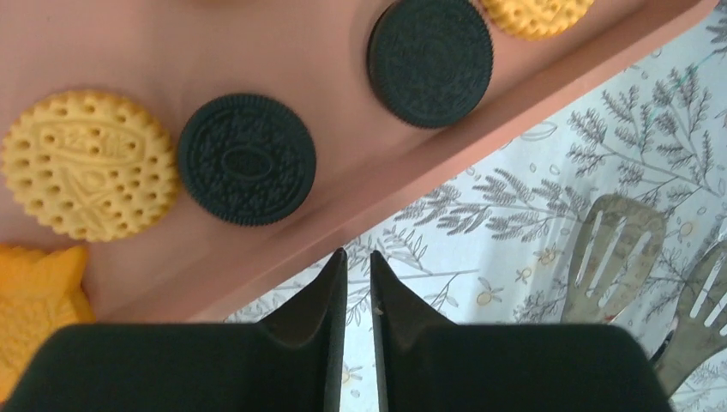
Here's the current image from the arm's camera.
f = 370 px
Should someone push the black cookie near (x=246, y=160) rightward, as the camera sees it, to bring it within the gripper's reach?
Yes

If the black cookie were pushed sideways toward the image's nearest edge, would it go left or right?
Left

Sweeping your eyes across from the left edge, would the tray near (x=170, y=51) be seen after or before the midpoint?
Before

